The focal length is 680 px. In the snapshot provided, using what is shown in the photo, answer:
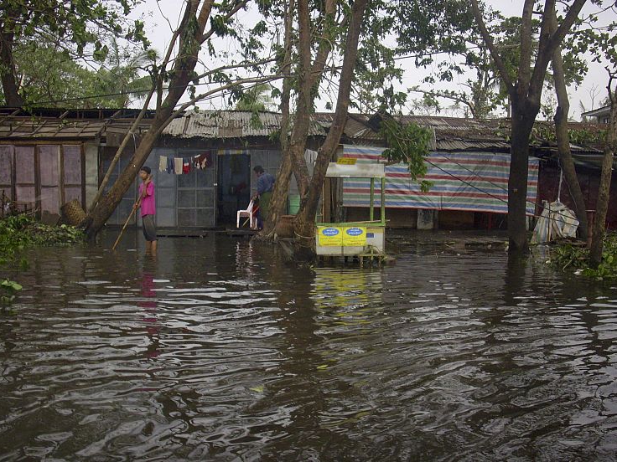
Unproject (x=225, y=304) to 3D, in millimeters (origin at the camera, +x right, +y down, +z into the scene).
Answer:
(-1027, 903, 8381)

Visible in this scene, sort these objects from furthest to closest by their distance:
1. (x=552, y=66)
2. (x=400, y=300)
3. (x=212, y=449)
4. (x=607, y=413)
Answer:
(x=552, y=66)
(x=400, y=300)
(x=607, y=413)
(x=212, y=449)

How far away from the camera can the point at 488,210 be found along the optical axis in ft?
68.7

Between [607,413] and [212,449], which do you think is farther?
[607,413]

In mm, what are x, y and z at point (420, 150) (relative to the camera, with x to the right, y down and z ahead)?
(2255, -1630, 13661)

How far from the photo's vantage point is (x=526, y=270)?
12296mm

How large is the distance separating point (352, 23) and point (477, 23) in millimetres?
3555

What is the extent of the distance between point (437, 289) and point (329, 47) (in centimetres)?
720

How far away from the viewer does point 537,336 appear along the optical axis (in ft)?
22.5

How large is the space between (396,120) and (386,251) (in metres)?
3.23

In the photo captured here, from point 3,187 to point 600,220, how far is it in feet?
53.3

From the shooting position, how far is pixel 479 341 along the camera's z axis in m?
6.62

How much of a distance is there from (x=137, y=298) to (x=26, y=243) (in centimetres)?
529

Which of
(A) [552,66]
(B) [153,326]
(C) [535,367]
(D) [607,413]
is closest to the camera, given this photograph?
(D) [607,413]

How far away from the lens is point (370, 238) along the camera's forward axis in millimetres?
12736

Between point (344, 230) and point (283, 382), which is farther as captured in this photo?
point (344, 230)

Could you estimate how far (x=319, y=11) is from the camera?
50.9 ft

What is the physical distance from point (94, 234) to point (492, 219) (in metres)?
12.8

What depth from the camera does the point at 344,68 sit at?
496 inches

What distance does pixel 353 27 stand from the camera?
12467 millimetres

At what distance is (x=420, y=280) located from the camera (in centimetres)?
1080

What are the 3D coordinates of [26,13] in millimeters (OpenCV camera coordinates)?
(-4042, -3117, 9785)

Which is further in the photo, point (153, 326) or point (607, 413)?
point (153, 326)
